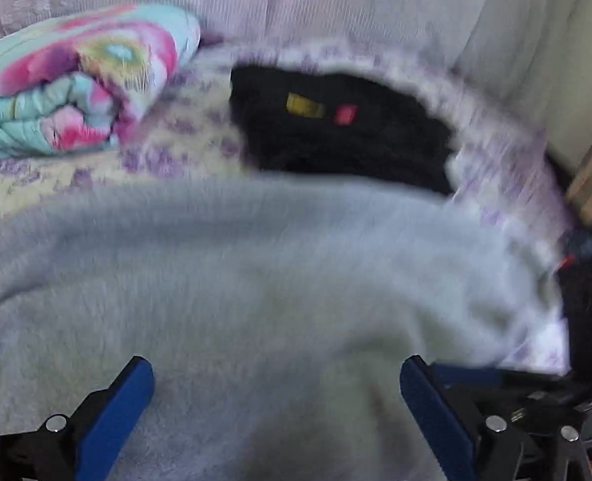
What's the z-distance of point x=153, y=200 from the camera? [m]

0.142 m.

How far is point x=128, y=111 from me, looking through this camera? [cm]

22.8 cm.

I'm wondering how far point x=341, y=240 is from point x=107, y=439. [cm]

21.2 cm.

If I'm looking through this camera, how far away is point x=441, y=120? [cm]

36.8 cm.

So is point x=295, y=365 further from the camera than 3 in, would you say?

Yes.

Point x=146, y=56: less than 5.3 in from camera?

No.

